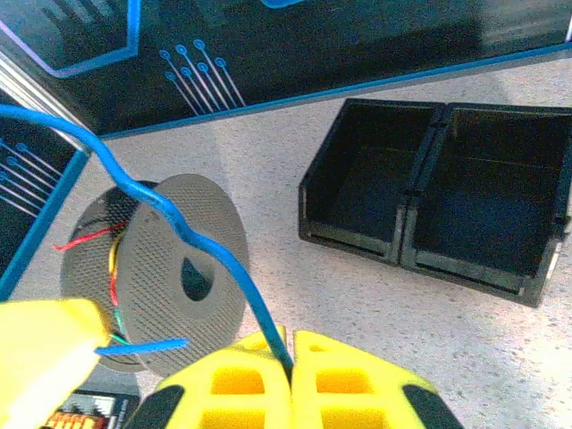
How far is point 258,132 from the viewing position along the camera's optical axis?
23.38 inches

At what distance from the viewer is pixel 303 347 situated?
0.079 metres

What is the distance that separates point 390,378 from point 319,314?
0.332m

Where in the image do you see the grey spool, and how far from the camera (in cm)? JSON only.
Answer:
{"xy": [171, 268], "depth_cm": 31.3}

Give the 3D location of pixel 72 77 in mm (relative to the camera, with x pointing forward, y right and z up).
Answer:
(685, -424, 278)

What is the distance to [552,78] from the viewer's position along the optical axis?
1.432 feet

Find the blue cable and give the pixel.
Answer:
[214, 254]

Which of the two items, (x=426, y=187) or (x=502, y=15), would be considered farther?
(x=502, y=15)

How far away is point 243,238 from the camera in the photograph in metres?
0.432

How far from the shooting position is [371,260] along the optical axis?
39.9 cm

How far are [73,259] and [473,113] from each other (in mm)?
409

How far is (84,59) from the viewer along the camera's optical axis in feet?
2.105

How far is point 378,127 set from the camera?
44.4cm

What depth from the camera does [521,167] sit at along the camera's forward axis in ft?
1.265

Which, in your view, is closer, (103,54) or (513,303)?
(513,303)

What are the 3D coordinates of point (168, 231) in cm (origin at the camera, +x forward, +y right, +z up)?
(31.2, -10.6, -1.2)

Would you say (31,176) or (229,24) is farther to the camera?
(31,176)

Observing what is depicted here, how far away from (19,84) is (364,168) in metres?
0.705
